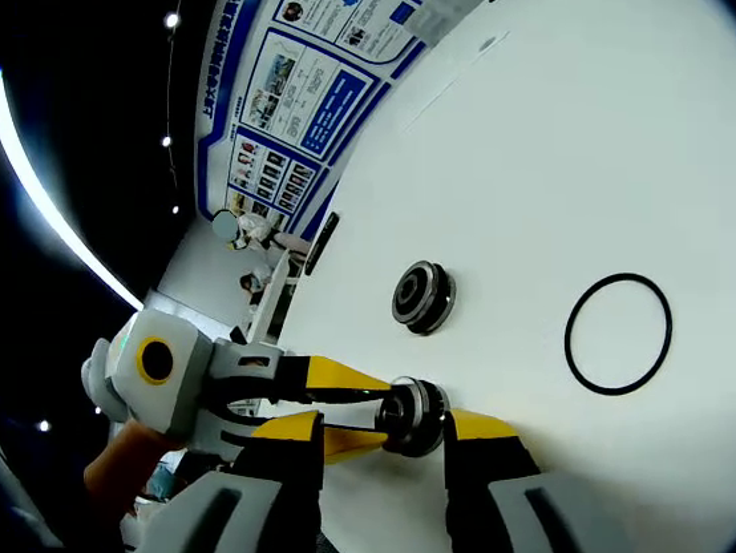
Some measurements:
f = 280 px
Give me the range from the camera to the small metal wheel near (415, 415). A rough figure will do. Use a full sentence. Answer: The distance from the camera to the small metal wheel near (415, 415) is 5 in.
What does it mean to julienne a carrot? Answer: Cut it into thin strips
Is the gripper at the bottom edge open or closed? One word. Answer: Closed
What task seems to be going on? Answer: Two grippers seem to be handling a small round metal part on a white table.
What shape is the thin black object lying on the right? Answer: A round ring
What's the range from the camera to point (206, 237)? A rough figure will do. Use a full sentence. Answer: Point (206, 237) sits 155 in from the camera.
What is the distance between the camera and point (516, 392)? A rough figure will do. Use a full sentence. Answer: The estimated depth of point (516, 392) from the camera is 4 in.
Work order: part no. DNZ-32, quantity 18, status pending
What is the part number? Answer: DNZ-32
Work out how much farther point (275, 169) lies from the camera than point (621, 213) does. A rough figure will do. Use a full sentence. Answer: The depth gap between point (621, 213) and the farther point (275, 169) is 107 in.
